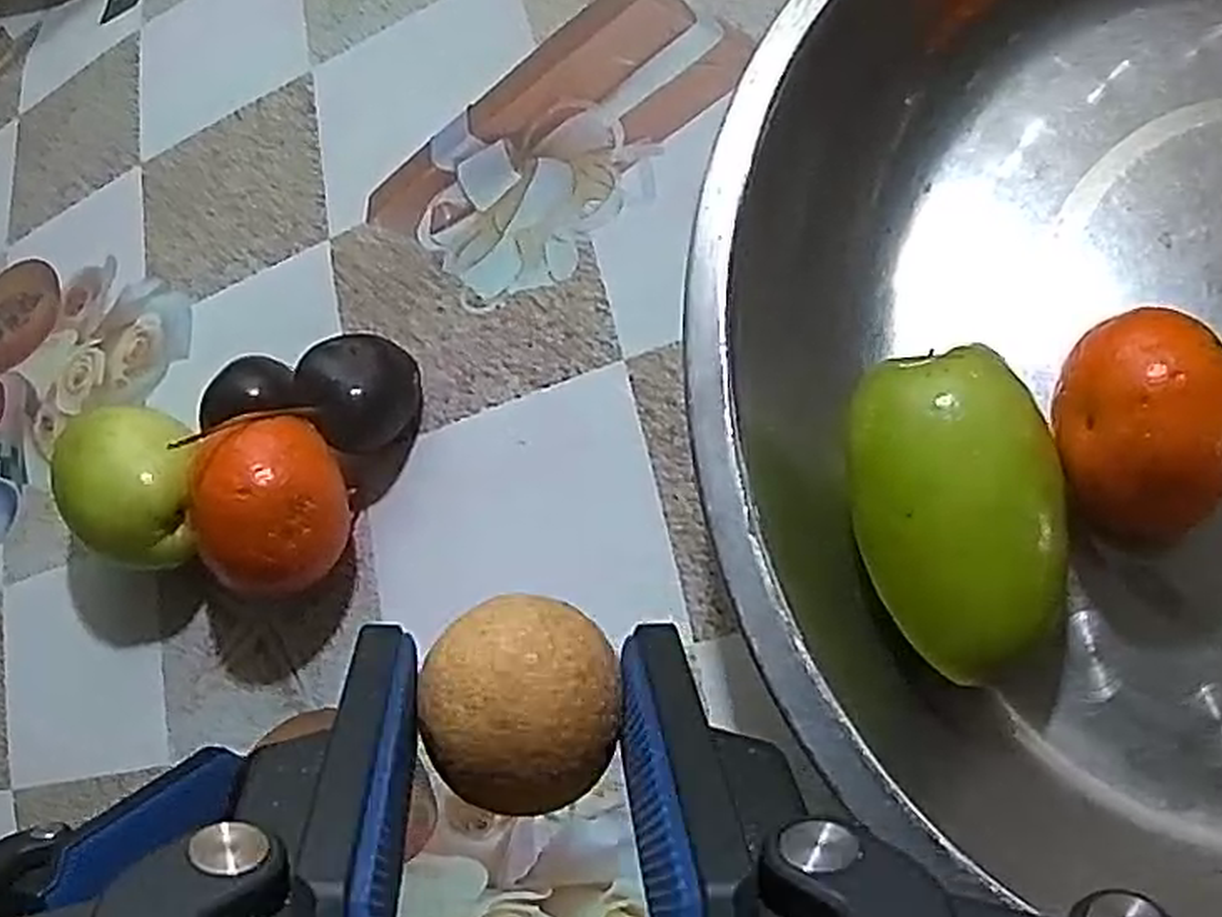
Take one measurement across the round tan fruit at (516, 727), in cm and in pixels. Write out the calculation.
True size ≈ 2.6 cm
Edge pixels: (508, 815), (530, 594)
Size in the image = √((530 - 508)² + (815 - 594)²) = 222 px
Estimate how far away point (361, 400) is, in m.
0.217
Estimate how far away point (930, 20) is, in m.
0.187
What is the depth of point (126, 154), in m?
0.311
